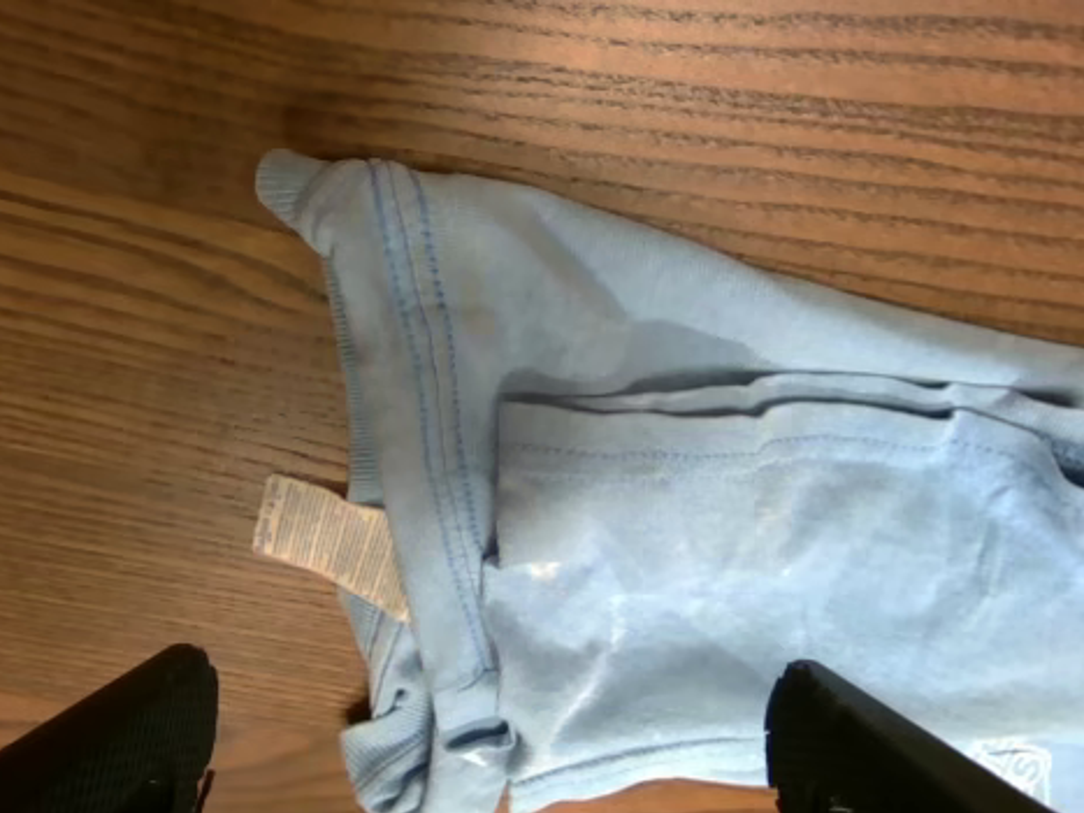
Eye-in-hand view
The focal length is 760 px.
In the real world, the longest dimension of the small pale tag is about 39 mm.
